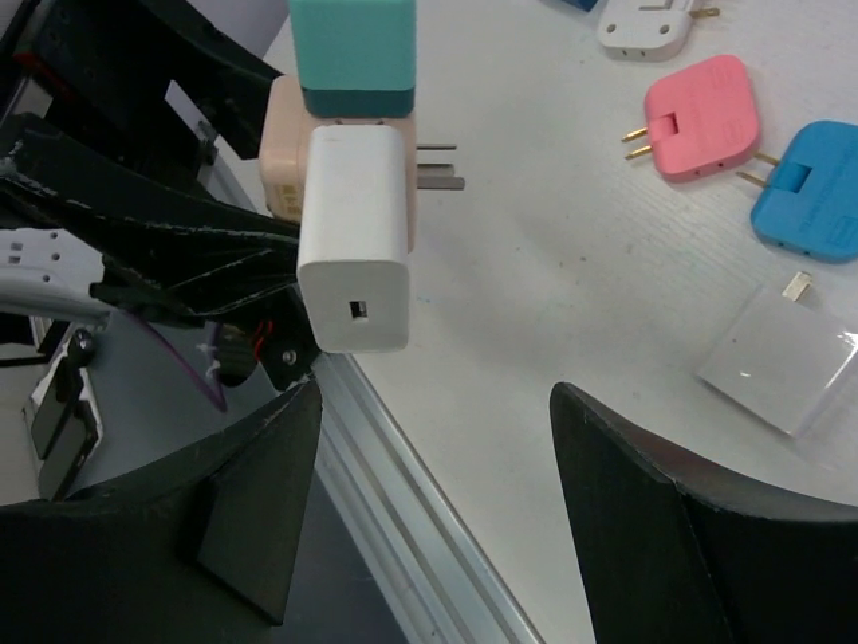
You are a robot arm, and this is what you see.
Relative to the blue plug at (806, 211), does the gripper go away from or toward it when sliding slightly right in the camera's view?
Toward

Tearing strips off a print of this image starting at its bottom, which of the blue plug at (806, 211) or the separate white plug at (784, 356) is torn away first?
The separate white plug

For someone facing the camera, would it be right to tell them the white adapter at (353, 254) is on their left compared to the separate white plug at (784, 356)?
No

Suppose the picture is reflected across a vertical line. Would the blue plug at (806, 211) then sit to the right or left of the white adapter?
Left

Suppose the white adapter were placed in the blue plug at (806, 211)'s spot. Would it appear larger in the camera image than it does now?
No

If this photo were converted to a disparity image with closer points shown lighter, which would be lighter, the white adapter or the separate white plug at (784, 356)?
The white adapter

